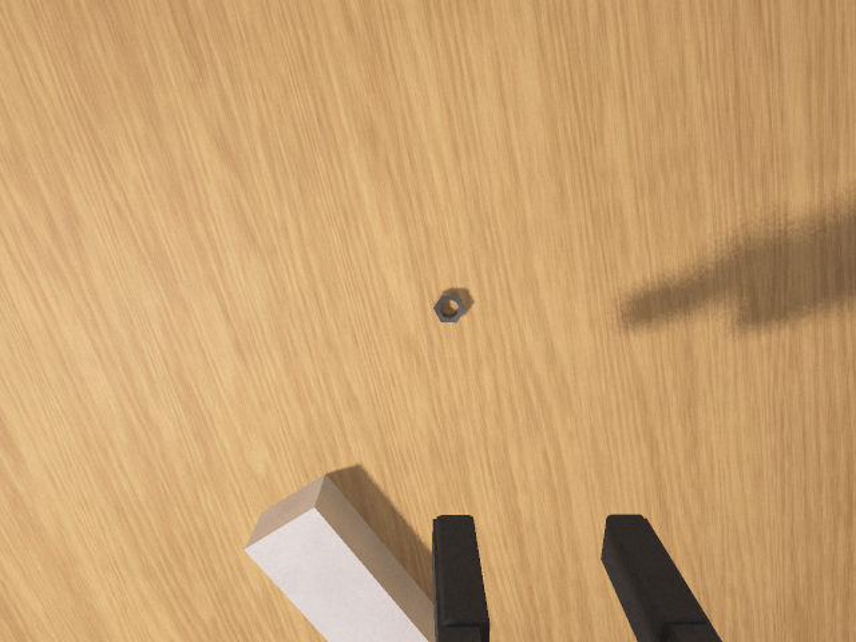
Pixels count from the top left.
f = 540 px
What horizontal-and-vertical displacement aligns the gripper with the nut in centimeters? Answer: Left: 1.7 cm; up: 2.9 cm.
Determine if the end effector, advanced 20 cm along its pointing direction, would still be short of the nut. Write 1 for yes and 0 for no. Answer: 0
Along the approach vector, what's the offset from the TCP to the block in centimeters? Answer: Approx. 8.8 cm.
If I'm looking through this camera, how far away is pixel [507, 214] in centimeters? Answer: Approx. 24.4 cm.
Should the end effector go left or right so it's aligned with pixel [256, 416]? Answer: Left.
